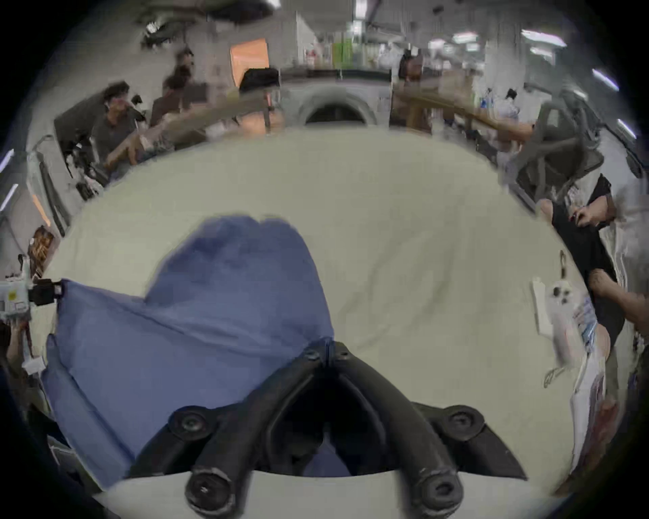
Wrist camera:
Q1. Estimate the distance that separates pixel (x=432, y=261) and pixel (x=411, y=260).
[1] 5cm
[2] 3cm
[3] 6cm
[4] 2cm
A1. [2]

Q2. Estimate the distance that separates pixel (x=440, y=203) and pixel (x=205, y=134).
[1] 504cm
[2] 323cm
[3] 207cm
[4] 133cm
A2. [4]

Q3. Estimate the distance that separates pixel (x=379, y=314) and pixel (x=358, y=204).
[1] 20cm
[2] 5cm
[3] 10cm
A3. [1]

Q4. How far does pixel (x=379, y=314) lie from the point of view of this shot?
[1] 78cm
[2] 159cm
[3] 38cm
[4] 19cm
A4. [4]

Q5. Determine whether pixel (x=440, y=203) is positioned at a distance of less than 10cm from the camera.
[1] No
[2] Yes
A5. [1]

